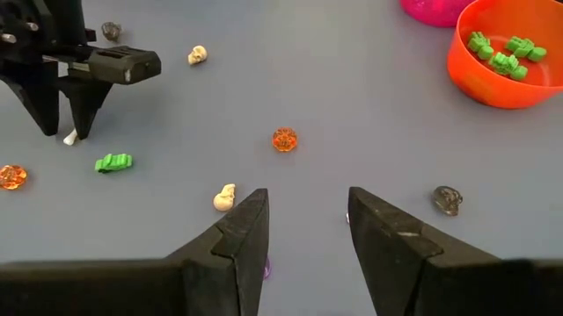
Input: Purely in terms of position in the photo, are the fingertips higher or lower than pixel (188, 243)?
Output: higher
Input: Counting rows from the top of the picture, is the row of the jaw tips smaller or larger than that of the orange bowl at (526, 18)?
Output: larger
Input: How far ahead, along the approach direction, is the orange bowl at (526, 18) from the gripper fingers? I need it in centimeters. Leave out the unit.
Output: 22.3
